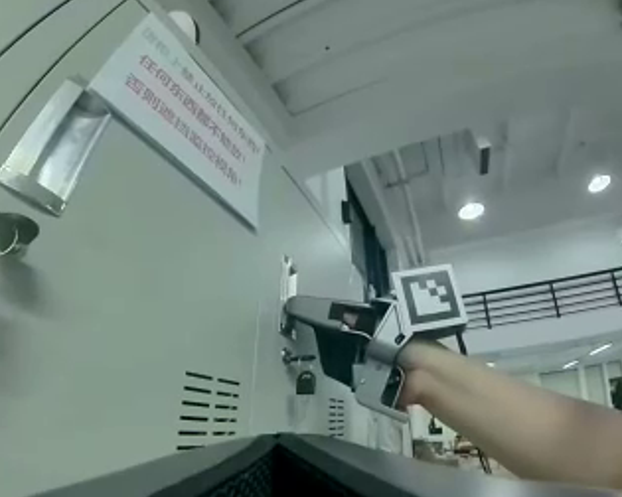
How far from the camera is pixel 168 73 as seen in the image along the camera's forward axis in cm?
26.2

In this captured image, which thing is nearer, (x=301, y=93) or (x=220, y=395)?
(x=220, y=395)

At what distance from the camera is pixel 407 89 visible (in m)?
1.320

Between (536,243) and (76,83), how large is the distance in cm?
733.9

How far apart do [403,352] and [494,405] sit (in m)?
0.099

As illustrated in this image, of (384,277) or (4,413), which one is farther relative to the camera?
(384,277)

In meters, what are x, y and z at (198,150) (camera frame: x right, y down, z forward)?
(-0.106, -0.098, 0.277)

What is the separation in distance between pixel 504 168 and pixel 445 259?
7.445 feet

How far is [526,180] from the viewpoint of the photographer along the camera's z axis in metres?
5.177

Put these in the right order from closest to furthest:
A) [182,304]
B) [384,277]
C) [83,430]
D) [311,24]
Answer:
[83,430], [182,304], [311,24], [384,277]

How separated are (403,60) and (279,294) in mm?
1451

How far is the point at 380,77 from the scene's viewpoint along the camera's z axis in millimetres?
1419

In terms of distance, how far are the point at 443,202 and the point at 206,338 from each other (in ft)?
20.333

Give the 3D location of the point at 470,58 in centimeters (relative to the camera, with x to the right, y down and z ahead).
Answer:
(75.3, -89.7, 126.1)

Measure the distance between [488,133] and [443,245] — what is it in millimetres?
2844

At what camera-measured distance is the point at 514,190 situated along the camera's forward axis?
538.0 centimetres

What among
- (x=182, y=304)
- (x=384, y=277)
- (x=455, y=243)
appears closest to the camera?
(x=182, y=304)

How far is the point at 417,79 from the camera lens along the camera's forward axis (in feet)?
4.351

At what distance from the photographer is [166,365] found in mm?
183

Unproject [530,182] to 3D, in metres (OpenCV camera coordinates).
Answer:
(4.130, -1.344, 5.195)

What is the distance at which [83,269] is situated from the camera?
0.482 ft

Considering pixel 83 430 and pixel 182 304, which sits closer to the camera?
pixel 83 430

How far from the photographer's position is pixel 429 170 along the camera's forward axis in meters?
5.200
